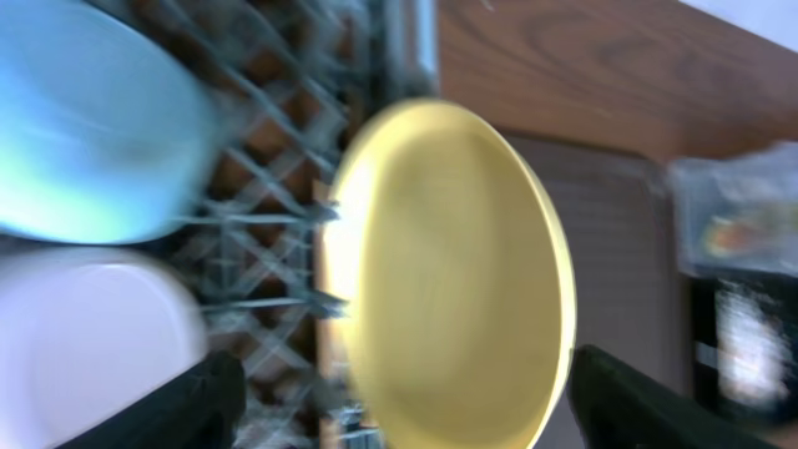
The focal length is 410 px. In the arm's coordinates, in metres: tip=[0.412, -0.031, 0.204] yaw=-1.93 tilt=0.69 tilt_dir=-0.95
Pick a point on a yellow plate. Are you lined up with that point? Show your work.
Yellow plate: pixel (447, 260)
Spot straight below the gripper: (278, 300)
Offset right in the picture ≈ 0.074 m
Offset up in the picture ≈ 0.028 m
Picture right, in the arm's axes = (cos(yaw), sin(yaw)) = (cos(-1.93), sin(-1.93)) = (-0.352, -0.936)
Picture up, in the arm's axes = (-sin(yaw), cos(yaw)) = (0.936, -0.352)
Move = offset right × picture right + offset up × picture up = 0.074 × (-0.352, -0.936) + 0.028 × (0.936, -0.352) = (0.000, -0.079) m
New position = tip + move = (0.412, -0.031) + (0.000, -0.079) = (0.412, -0.110) m
Distance to move = √(0.000² + (-0.079)²) = 0.079 m
Lined up (within 0.02 m)? 0.079 ≥ 0.02, so no
